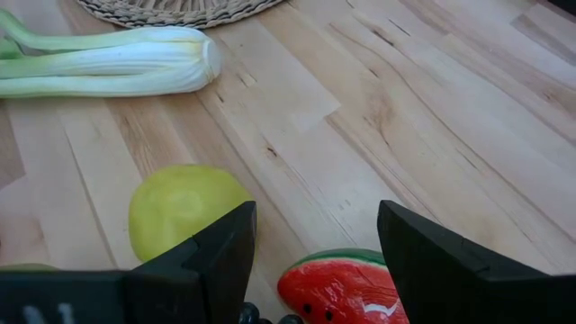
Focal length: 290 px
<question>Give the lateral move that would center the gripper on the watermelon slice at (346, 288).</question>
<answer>Right: 2.1 centimetres.</answer>
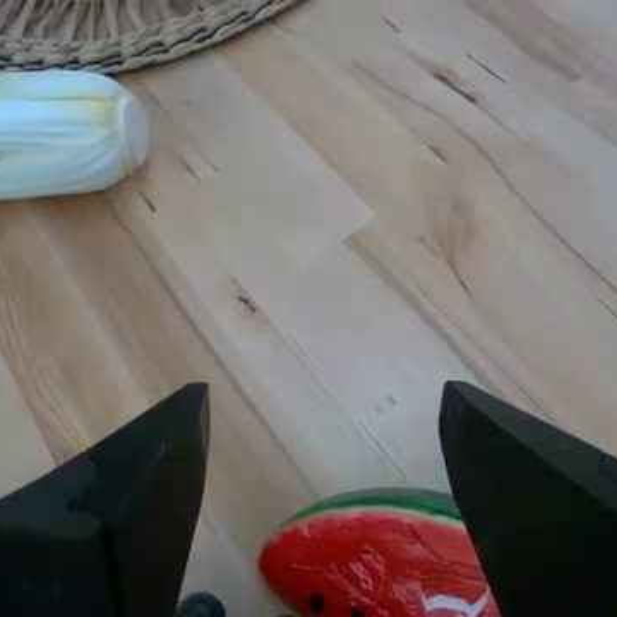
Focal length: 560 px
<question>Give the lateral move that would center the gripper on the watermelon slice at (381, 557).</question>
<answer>Right: 2.1 centimetres.</answer>
